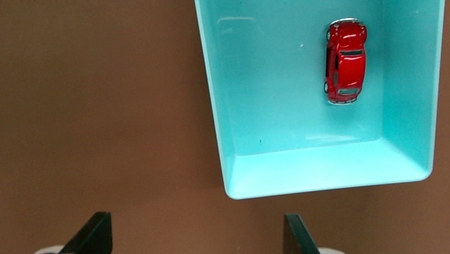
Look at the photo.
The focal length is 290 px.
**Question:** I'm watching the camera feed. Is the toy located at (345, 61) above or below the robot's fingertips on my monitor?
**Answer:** Above

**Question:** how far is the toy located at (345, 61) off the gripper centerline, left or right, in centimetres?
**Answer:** Right 17.2 cm

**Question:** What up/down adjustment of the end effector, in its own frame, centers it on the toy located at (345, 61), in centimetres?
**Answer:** Up 10.0 cm

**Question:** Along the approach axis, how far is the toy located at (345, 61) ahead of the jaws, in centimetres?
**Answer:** 21.6 cm

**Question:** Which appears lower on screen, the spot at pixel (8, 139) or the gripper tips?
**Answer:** The gripper tips

